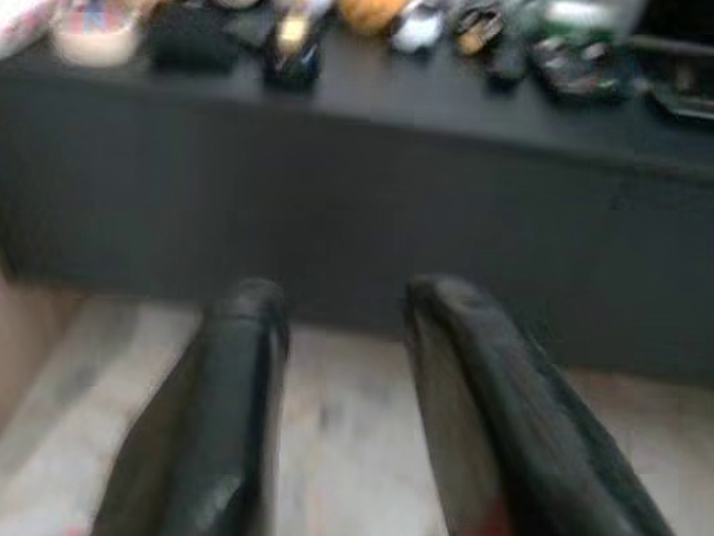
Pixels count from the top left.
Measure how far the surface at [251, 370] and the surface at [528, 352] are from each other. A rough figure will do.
Looks like 0.03 m.
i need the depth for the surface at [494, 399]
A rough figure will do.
0.06 m from the camera.
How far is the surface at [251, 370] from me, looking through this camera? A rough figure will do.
Roughly 0.07 m.
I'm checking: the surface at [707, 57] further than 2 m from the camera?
No.
